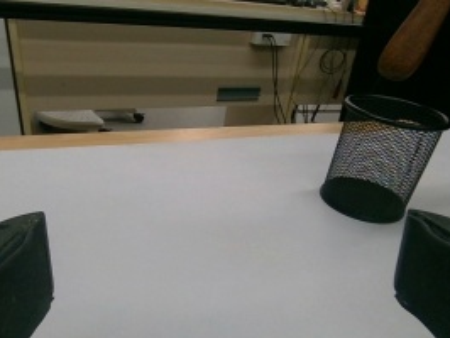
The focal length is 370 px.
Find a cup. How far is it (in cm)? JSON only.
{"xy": [391, 129], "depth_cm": 30.2}
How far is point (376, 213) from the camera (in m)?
0.343
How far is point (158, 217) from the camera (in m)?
0.322
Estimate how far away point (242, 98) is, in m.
1.647
